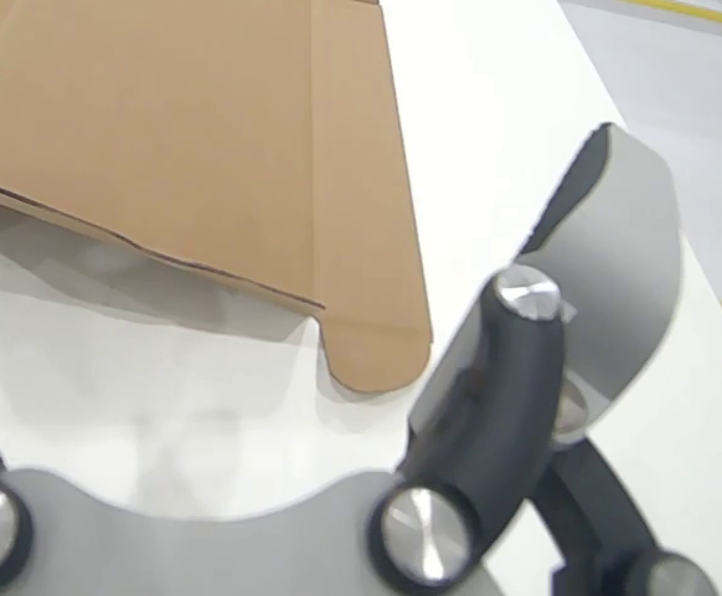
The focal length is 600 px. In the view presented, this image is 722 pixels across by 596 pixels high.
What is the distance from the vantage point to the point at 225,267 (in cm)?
28.4

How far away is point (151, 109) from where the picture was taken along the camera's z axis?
0.301 metres

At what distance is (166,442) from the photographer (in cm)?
27.4

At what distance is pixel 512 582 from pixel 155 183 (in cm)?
23.1

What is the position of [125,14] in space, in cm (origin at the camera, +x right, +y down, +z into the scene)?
(-14.0, -17.0, 32.3)

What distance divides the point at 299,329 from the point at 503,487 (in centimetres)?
25.1

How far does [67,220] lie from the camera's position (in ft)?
0.760

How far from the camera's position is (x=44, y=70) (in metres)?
0.270

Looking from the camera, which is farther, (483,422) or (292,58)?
(292,58)

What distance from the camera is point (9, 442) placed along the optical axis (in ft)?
0.814

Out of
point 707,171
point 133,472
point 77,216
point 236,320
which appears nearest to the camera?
point 77,216

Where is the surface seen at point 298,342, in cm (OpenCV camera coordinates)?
(-3.1, 2.3, 32.1)

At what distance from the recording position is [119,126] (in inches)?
11.07

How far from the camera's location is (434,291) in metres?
0.368

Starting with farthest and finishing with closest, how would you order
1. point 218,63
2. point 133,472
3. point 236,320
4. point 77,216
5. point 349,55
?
point 349,55 > point 218,63 > point 236,320 > point 133,472 > point 77,216

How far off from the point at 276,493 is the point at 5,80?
233 millimetres

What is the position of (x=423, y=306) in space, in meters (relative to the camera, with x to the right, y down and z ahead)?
(0.034, 0.003, 0.353)

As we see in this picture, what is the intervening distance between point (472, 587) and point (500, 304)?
0.112ft

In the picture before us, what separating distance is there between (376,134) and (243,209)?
5.42 inches

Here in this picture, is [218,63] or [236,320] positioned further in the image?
[218,63]

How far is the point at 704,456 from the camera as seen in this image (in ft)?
1.233

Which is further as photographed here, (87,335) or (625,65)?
(625,65)

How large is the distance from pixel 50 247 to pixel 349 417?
17.2cm
